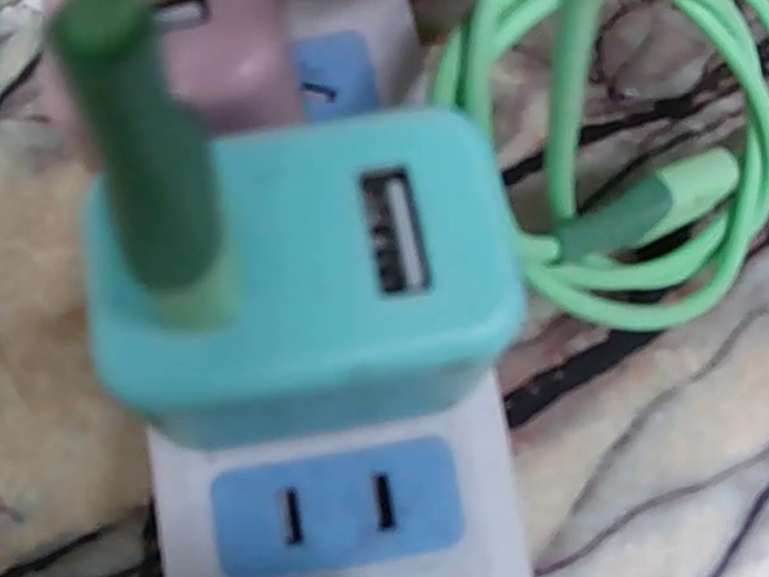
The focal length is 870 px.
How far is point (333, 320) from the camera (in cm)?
8.2
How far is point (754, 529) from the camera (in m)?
0.137
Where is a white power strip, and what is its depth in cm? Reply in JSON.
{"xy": [249, 526], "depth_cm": 10.2}
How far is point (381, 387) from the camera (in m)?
0.086
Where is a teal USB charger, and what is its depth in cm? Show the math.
Pixel: (370, 232)
Opposite edges: (89, 314), (512, 246)
Size in pixels = √((512 - 89)² + (314 - 246)²) = 428 px
True size ≈ 4.2 cm
Distance from the camera = focal length · true size / size in pixels = 870 · 4.2 / 428 = 8.5 cm
